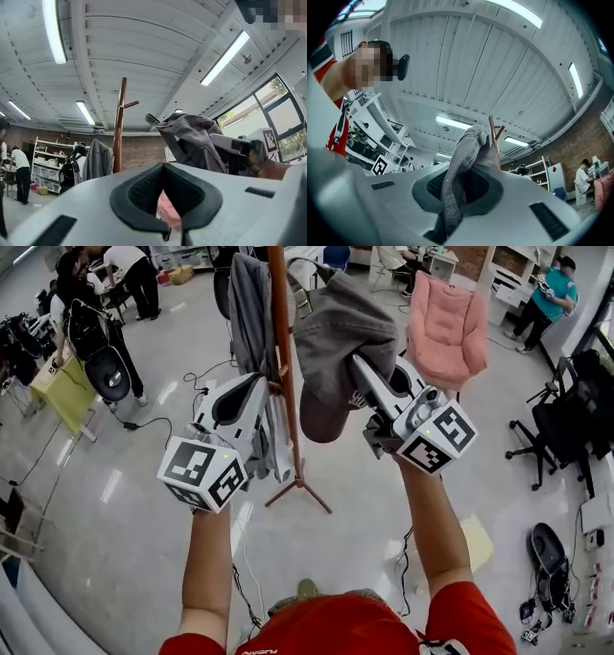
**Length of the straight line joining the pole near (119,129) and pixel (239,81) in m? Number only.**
3.07

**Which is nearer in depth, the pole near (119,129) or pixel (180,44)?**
pole near (119,129)

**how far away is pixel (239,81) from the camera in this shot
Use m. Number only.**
1.75

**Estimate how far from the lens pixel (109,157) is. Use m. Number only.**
0.31

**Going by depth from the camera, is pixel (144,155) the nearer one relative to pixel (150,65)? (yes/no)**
no

